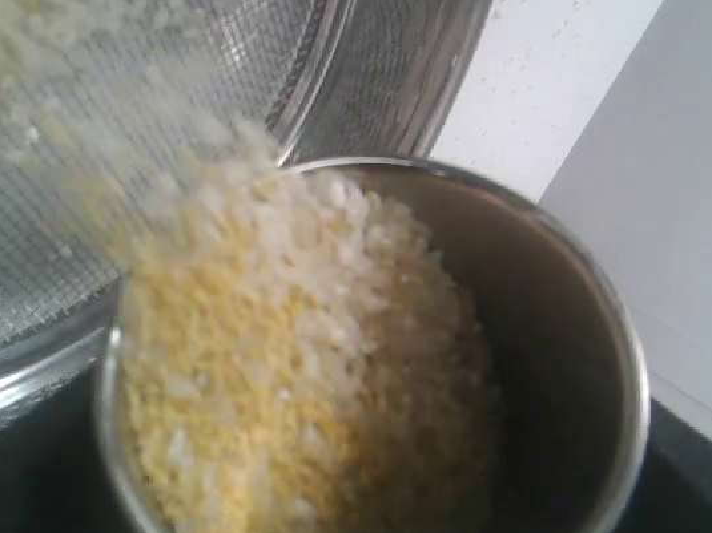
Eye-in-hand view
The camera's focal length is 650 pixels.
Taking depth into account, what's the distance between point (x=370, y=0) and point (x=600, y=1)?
225 millimeters

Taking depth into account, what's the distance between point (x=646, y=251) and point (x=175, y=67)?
616 millimeters

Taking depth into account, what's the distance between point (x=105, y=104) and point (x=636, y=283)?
649 millimeters

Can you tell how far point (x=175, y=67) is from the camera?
175 millimeters

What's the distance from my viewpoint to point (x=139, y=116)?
174 millimeters

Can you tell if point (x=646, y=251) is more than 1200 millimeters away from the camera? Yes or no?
no

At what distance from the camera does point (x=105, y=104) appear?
165 millimeters

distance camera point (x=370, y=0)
197 millimeters

